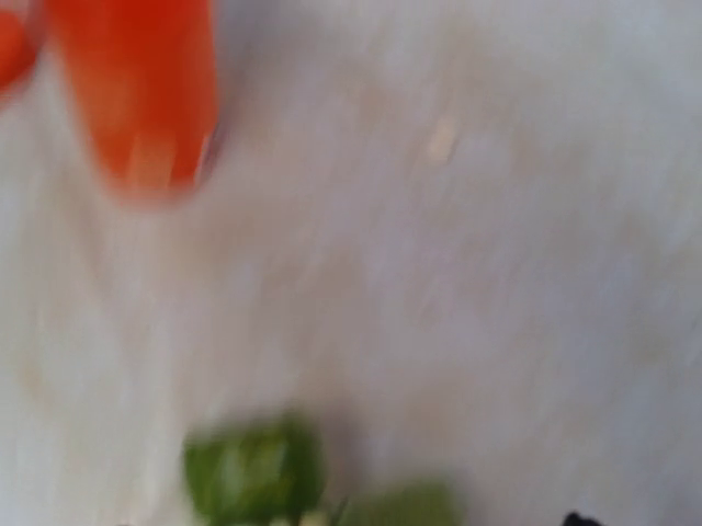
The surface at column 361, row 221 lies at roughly 220 mm from the camera.
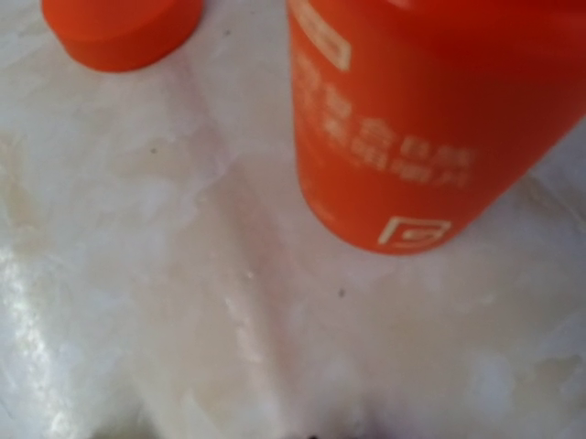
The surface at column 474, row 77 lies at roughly 46 mm from the camera.
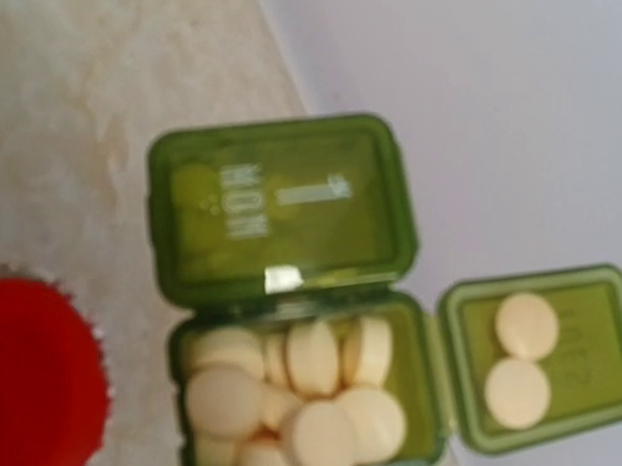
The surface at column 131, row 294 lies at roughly 270 mm from the camera.
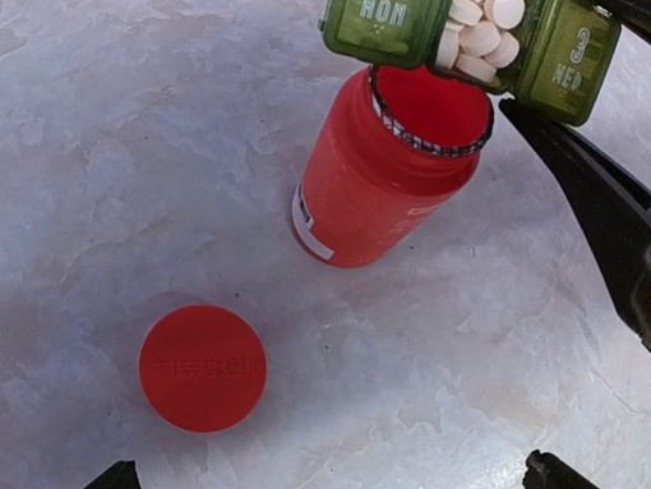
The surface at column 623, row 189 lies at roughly 100 mm from the camera.
